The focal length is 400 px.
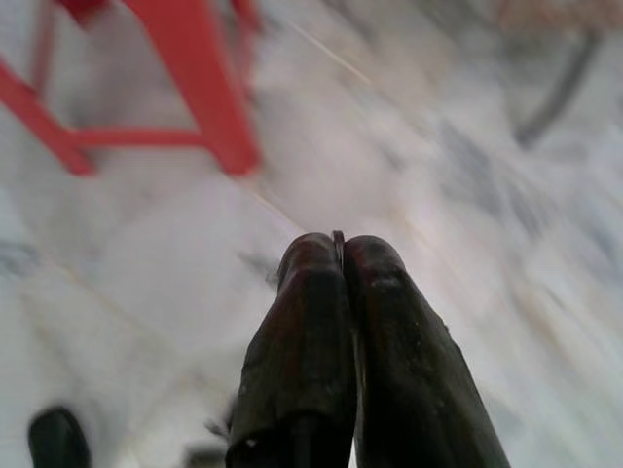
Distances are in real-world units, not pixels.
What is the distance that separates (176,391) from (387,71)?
2.297 ft

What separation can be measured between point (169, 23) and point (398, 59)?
556 mm

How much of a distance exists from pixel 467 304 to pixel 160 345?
0.516 m

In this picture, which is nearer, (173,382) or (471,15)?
(173,382)

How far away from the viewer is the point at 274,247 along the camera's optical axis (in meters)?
0.667

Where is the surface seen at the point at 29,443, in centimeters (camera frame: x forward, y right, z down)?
(57.4, -41.1, 30.9)

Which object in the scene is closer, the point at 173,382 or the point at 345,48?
the point at 173,382

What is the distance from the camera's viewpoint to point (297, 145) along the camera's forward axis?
2.407 ft

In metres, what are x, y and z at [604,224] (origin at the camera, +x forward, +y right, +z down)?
(0.741, 0.557, -0.012)

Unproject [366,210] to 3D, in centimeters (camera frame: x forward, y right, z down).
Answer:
(69.7, 9.8, -3.7)

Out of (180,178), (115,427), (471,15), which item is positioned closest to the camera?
(115,427)

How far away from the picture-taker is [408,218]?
698 millimetres

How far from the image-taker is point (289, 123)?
0.748 m

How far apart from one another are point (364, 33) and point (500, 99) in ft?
1.011

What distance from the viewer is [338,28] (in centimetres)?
80.3

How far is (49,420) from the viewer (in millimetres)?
586

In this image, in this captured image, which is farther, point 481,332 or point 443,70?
point 443,70

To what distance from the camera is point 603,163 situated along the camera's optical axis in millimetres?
772

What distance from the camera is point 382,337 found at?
0.062 m

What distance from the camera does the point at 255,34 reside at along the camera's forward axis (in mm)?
792

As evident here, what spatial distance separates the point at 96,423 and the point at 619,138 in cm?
107.9

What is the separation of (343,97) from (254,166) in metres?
0.231

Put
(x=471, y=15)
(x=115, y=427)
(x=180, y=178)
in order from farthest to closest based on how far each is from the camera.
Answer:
(x=471, y=15) > (x=180, y=178) > (x=115, y=427)
